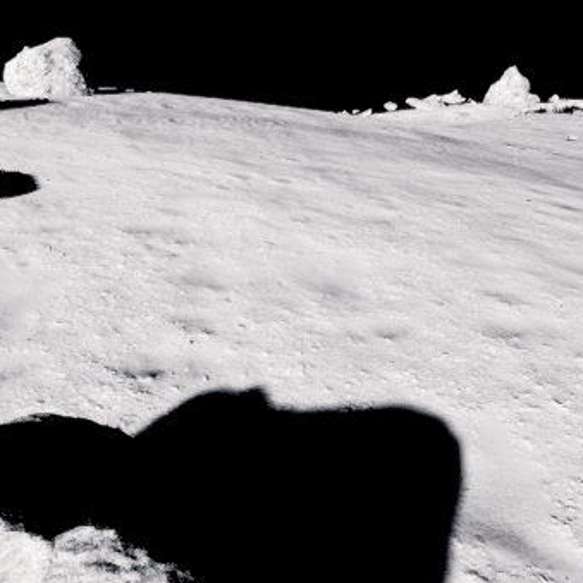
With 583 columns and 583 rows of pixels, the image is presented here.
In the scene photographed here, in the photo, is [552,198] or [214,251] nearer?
[214,251]

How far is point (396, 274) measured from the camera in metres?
8.05

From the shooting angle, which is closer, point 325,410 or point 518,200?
point 325,410

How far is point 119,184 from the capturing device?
11634mm

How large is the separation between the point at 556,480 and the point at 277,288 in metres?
4.23

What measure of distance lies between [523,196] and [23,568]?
13.2 m

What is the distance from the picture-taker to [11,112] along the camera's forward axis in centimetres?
1895

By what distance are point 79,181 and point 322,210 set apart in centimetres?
504

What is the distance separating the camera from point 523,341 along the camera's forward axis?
638cm

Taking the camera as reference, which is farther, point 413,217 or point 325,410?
point 413,217

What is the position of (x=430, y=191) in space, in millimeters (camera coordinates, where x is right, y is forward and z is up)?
(3056, 12650, 2097)

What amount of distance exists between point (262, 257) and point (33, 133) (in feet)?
35.2

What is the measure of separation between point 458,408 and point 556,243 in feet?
19.2

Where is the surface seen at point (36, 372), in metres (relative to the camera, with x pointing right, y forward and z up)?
(-2.55, 5.44, -0.82)

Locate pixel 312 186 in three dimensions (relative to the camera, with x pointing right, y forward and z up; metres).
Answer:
(0.44, 12.31, 2.15)

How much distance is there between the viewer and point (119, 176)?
1224cm

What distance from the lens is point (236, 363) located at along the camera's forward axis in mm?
5686

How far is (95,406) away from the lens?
497cm

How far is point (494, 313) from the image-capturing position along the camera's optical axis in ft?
23.0

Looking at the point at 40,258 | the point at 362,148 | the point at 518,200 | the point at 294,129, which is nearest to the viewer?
the point at 40,258

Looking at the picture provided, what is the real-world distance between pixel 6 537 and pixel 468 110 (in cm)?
4523

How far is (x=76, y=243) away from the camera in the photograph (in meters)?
8.60

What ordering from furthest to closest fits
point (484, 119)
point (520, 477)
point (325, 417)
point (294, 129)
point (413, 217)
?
point (484, 119) > point (294, 129) > point (413, 217) > point (325, 417) > point (520, 477)
